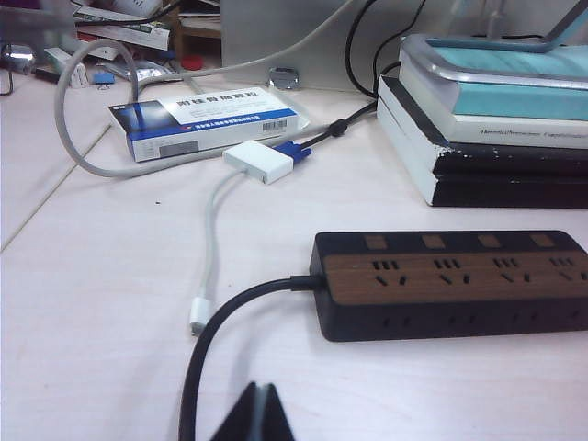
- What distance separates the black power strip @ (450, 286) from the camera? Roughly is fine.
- 26 cm
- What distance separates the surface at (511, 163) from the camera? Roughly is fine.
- 38 cm
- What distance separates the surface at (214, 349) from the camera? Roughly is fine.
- 25 cm
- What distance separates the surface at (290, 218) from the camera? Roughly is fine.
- 36 cm
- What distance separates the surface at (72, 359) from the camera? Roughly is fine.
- 24 cm
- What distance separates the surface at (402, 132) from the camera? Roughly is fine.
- 46 cm
